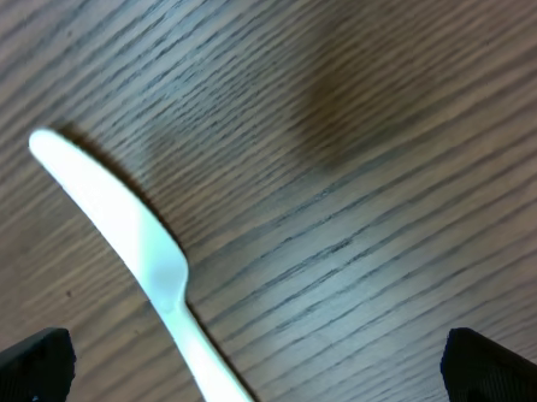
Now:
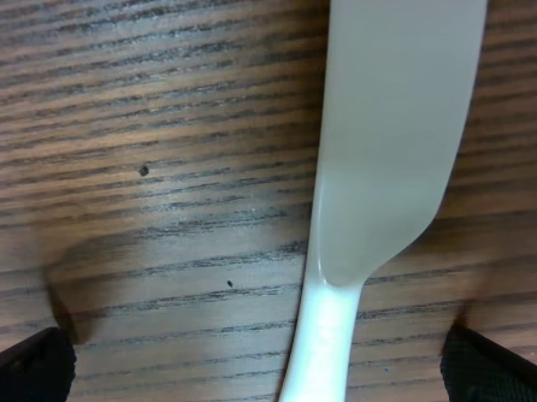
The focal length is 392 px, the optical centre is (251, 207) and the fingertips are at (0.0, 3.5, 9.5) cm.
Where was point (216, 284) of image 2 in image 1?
[129, 335]
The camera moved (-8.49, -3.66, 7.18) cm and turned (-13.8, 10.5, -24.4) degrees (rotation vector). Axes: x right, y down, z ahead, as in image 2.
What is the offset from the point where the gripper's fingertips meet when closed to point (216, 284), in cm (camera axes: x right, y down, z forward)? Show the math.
In image 1: (129, 335)
Lens distortion: small
Corrected for the turn = (129, 335) rotated by (13.8, -10.5, 24.4) degrees = (26, 166)
Parallax in x = 26 − 216 = -190 px
Pixels from centre = 26 − 251 = -225 px
Depth = (focal length × move right − pixels from centre × move ahead) / parallax = (392 × (-8.49) − (-225) × 7.18) / (-190) = (-3328.08 − (-1615.5)) / (-190) = -1712.58 / (-190) = 9.0 cm
Right of the camera = (x − centre x) × depth / focal length = (216 − 251) × 9.0 / 392 = -0.8 cm
Down from the camera = (y − centre y) × depth / focal length = (284 − 207) × 9.0 / 392 = 1.8 cm
From the fingertips = (right, down, depth) − fingertips = (-0.8, 1.8, 9.0) − (0.0, 3.5, 9.5) = (-0.8, -1.7, -0.5) cm
Between the fingers? maybe
